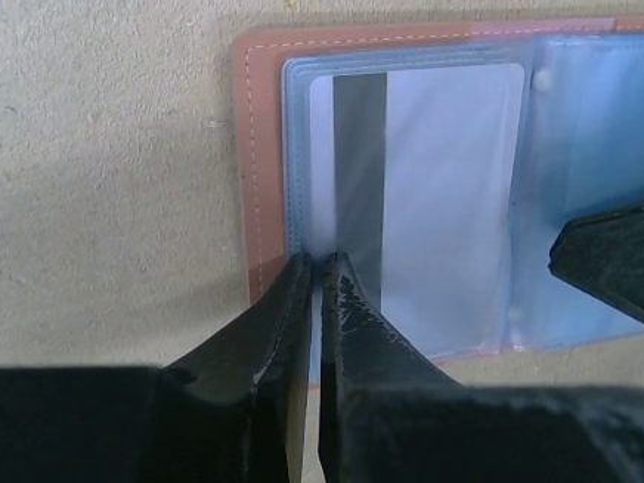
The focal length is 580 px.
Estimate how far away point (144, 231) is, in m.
0.143
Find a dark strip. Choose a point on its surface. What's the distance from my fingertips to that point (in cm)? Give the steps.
Where the fingertips would meet: at (319, 265), depth ≈ 14.8 cm
Dark strip: at (359, 93), depth ≈ 14.0 cm
Ahead = object depth - fingertip depth = 14.0 - 14.8 = -0.8 cm
Right of the fingertips ≈ 1.0 cm
Down from the fingertips ≈ -4.3 cm
Straight-line distance = √(ahead² + right² + down²) = √((-0.8)² + 1.0² + (-4.3)²) = 4.5 cm
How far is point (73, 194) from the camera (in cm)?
13.6
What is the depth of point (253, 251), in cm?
15.1
